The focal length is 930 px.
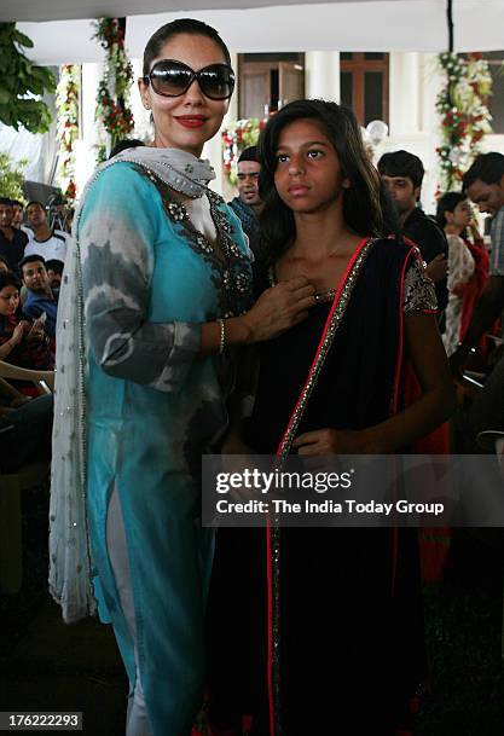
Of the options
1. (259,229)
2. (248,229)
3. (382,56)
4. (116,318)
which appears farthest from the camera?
(382,56)

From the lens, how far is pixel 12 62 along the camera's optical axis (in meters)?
5.49

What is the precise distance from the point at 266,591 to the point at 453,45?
4920 millimetres

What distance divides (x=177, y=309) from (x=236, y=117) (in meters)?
16.6

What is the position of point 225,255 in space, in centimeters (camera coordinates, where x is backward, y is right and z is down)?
(-175, -5, -21)

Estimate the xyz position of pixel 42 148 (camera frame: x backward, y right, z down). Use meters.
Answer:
(-10.30, -2.32, -2.45)

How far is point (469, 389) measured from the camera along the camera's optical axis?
138 inches

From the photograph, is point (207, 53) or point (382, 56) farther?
point (382, 56)

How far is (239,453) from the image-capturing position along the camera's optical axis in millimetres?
1714

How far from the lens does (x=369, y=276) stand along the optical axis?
5.39ft

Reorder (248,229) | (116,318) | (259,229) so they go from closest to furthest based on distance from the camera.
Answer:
1. (116,318)
2. (259,229)
3. (248,229)

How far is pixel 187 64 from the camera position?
167cm

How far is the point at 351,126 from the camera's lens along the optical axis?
5.50 ft

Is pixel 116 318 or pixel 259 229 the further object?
pixel 259 229

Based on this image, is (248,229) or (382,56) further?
(382,56)

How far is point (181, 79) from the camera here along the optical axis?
5.48ft

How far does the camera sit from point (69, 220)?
857cm

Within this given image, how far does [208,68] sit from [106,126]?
597 centimetres

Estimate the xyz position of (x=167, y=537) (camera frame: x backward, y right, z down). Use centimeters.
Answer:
(-170, -16, 31)

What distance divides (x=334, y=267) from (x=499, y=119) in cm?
1478

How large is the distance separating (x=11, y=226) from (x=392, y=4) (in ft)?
10.1

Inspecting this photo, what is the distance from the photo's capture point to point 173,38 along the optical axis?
1681 mm

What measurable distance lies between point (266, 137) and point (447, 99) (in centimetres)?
830
